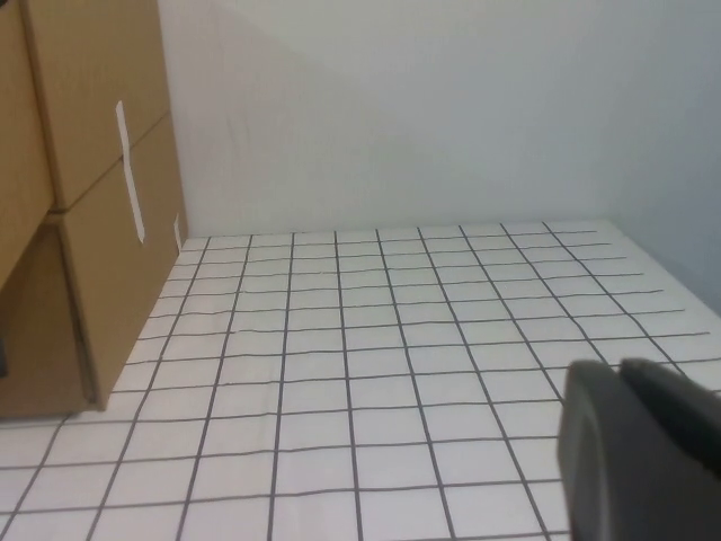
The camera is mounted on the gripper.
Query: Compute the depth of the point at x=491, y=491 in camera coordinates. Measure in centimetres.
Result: The depth is 38.3 centimetres.
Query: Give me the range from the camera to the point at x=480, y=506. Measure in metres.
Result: The depth is 0.372 metres.
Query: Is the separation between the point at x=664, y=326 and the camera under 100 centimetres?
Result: Yes
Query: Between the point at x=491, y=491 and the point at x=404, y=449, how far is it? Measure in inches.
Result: Roughly 2.4 inches in a straight line.
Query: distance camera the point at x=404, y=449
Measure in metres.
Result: It's roughly 0.420 metres from the lens.
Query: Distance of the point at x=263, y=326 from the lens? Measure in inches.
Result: Close to 22.7 inches.
